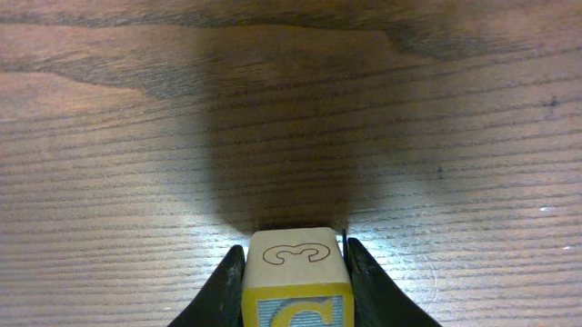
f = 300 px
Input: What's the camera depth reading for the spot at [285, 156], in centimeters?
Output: 10.0
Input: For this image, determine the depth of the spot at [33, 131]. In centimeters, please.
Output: 10.3
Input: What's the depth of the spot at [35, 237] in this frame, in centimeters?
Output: 11.5
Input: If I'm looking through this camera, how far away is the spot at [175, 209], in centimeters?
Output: 10.7
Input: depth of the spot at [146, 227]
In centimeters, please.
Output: 11.0
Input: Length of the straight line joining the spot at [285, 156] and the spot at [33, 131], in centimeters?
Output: 9.0
